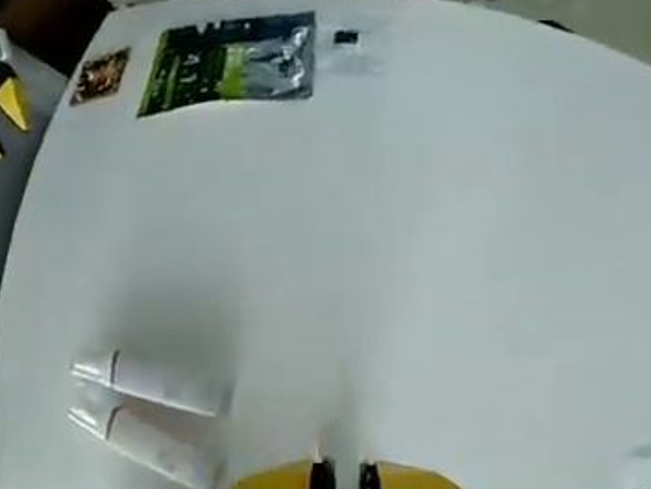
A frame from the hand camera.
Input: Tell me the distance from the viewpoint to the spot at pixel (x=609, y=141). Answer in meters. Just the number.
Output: 0.294
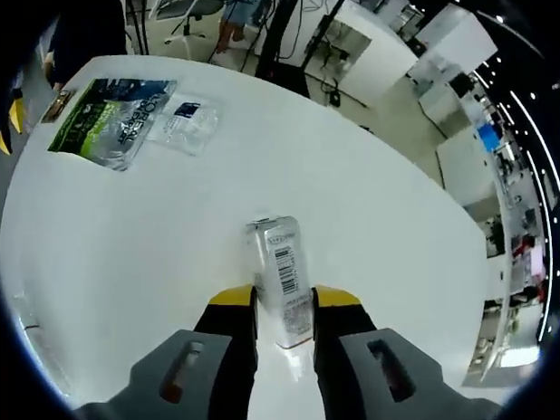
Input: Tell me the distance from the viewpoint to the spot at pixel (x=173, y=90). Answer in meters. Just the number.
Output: 0.153
